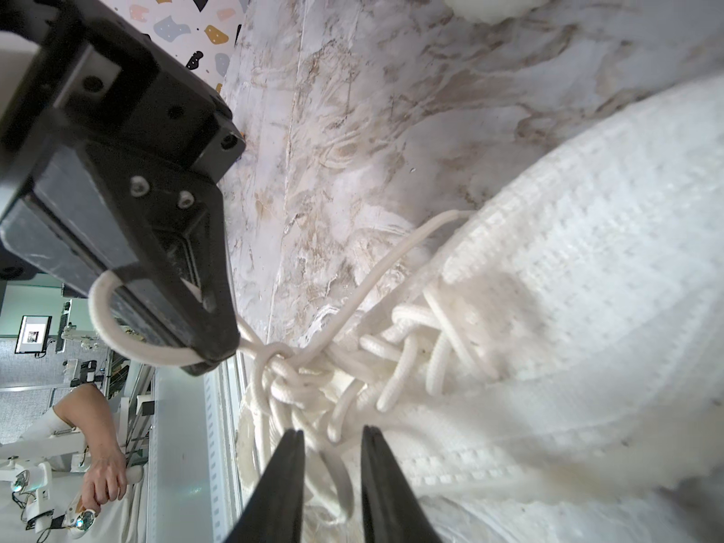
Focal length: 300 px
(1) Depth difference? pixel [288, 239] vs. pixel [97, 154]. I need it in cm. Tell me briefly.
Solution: Estimated 20.0 cm.
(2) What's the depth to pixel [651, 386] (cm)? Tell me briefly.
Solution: About 7.9 cm.
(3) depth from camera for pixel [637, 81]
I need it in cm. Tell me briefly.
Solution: Somewhere near 11.5 cm.
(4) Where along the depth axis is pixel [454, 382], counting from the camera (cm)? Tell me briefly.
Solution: 9.8 cm or so.
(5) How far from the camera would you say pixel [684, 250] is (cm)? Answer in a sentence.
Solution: I'd say 7.7 cm.
